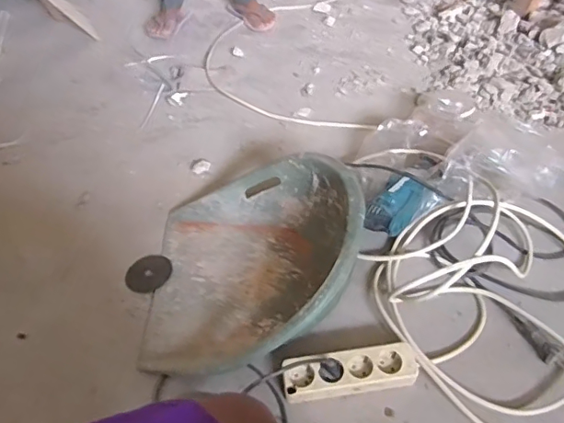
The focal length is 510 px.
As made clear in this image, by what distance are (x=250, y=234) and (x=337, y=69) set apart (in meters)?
0.69

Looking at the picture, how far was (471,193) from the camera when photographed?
985 mm

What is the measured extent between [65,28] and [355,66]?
97.8 cm

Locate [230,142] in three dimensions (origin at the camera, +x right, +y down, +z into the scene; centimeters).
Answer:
(-12.7, -17.1, 125.8)

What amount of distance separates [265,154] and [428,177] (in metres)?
0.38

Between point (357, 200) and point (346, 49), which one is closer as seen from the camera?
point (357, 200)

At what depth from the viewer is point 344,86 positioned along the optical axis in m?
1.43

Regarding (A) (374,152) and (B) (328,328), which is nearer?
(B) (328,328)

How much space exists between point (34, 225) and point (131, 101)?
513 millimetres

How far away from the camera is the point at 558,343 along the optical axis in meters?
0.79

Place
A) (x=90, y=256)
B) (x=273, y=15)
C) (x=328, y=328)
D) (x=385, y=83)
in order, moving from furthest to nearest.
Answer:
(x=273, y=15)
(x=385, y=83)
(x=90, y=256)
(x=328, y=328)

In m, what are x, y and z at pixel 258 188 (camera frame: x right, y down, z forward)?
(-0.049, -0.047, 1.056)

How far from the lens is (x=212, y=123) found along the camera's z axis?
4.366ft

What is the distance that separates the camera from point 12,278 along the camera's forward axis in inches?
39.18

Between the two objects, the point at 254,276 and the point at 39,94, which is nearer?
the point at 254,276

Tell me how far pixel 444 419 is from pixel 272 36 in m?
1.31

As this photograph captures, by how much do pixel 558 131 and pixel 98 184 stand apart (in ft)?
3.56

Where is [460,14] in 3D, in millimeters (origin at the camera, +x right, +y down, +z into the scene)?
(576, -638, 1654)

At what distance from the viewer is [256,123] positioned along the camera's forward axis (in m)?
1.32

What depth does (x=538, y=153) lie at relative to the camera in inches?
38.07

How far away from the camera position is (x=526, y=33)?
58.17 inches

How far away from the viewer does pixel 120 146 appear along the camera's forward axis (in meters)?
1.27

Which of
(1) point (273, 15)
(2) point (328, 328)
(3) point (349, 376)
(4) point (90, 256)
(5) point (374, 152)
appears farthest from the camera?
(1) point (273, 15)
